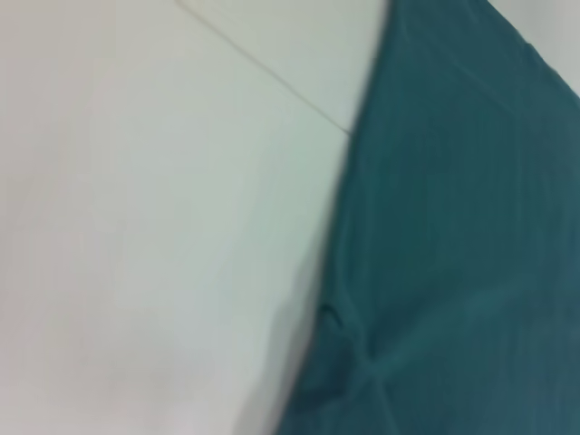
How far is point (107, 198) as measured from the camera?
22.7 centimetres

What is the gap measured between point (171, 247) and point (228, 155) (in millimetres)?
63

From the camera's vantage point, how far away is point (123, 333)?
210mm

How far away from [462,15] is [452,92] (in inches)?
4.31

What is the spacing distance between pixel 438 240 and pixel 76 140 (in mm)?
227

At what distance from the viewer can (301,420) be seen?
0.24 meters

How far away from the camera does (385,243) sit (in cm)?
31.8

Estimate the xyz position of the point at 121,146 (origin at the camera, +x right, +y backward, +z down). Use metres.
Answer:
(-0.070, -0.241, -0.032)

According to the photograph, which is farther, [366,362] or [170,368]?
[366,362]

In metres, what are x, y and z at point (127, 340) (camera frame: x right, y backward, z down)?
(-0.059, -0.210, 0.045)

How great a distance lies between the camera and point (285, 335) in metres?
0.26

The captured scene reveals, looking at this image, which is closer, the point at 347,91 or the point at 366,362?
the point at 366,362

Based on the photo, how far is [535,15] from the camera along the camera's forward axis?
639mm

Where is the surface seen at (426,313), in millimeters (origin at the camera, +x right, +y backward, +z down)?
(82, -318, 53)

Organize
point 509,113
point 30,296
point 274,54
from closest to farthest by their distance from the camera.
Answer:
point 30,296, point 274,54, point 509,113

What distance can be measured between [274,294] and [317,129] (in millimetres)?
114

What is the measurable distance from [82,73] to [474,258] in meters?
0.27

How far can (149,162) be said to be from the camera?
0.810ft

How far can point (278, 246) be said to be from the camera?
0.901 ft

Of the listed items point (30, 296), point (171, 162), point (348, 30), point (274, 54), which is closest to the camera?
point (30, 296)

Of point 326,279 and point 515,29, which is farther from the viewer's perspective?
point 515,29

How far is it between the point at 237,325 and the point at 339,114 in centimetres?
16.3

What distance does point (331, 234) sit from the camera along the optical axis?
0.30 m
